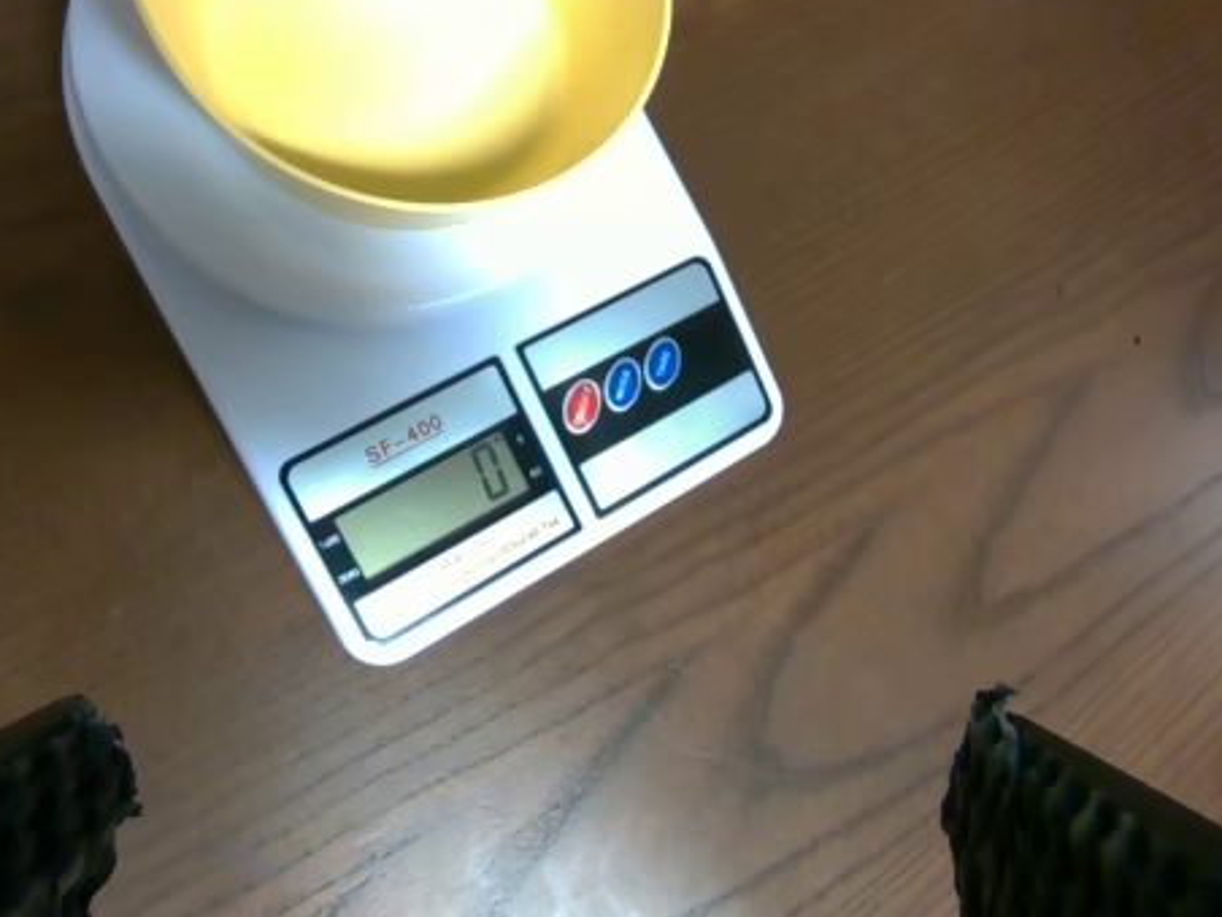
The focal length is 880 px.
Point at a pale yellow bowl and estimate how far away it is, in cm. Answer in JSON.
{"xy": [420, 85], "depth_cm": 22.6}
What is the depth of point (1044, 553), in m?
0.316
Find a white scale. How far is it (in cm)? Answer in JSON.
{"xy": [487, 380], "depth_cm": 24.4}
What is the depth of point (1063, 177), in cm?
33.9
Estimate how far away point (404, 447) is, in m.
0.236
